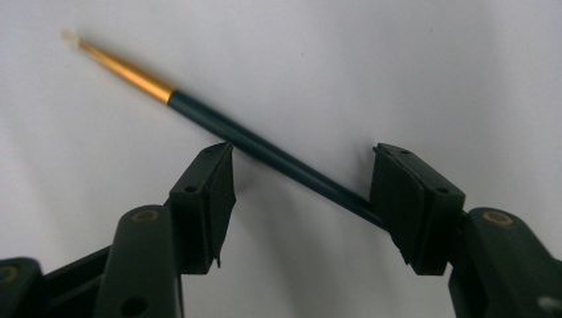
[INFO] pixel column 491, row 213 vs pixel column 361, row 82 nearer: Pixel column 491, row 213
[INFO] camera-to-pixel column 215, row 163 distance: 79 mm
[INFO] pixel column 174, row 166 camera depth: 108 mm
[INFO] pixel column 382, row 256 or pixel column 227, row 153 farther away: Pixel column 382, row 256
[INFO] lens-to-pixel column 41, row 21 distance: 101 mm
